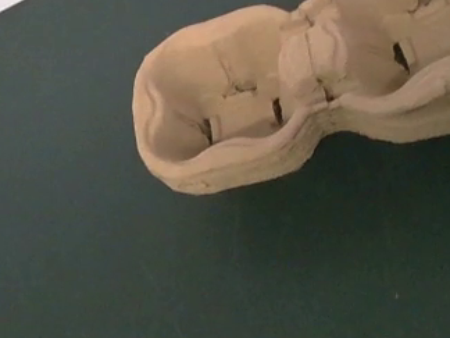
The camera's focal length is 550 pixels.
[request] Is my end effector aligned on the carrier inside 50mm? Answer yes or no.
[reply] no
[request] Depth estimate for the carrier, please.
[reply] The carrier appears at a camera distance of 273mm.
